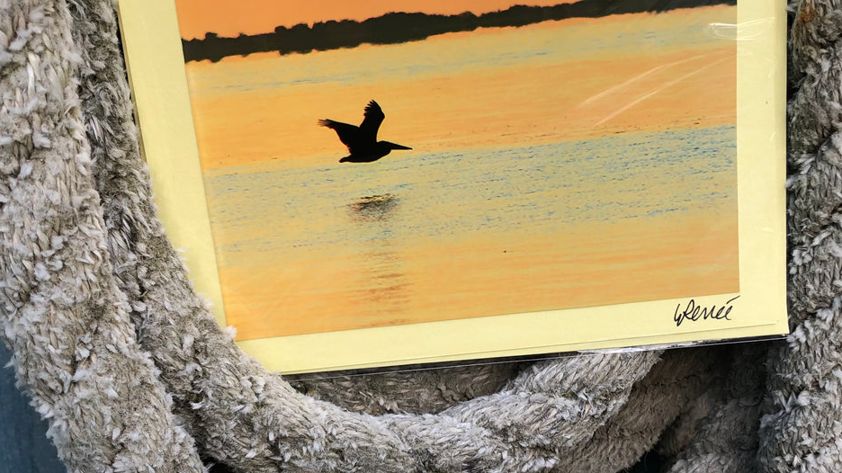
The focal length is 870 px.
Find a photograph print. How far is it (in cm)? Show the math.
Position in the image: (466, 135)
Edge pixels: (201, 163), (731, 111)
Size in pixels = √((731 - 201)² + (163 - 111)²) = 533 px
Actual size ≈ 14.4 cm
Distance = focal length × actual size / size in pixels = 870 × 14.4 / 533 = 23.5 cm
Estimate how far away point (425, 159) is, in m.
0.237
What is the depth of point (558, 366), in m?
0.247
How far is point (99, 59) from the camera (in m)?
0.215
